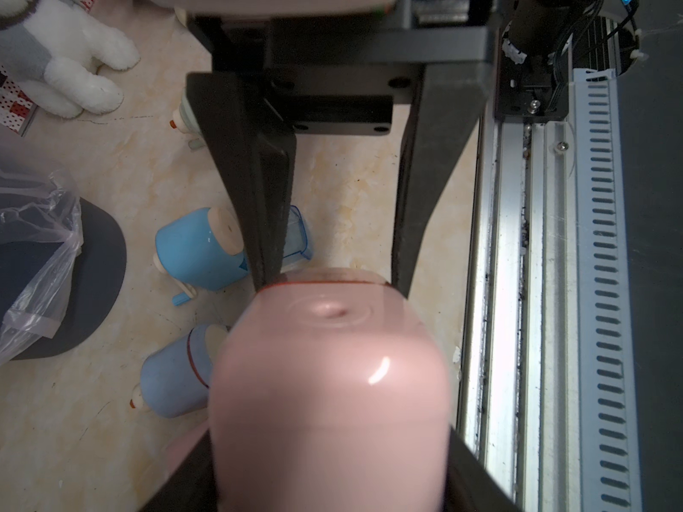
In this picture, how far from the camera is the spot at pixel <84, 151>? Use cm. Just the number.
43.1
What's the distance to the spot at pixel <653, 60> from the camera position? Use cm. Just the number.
33.1
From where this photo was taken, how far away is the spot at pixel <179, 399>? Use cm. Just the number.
22.3
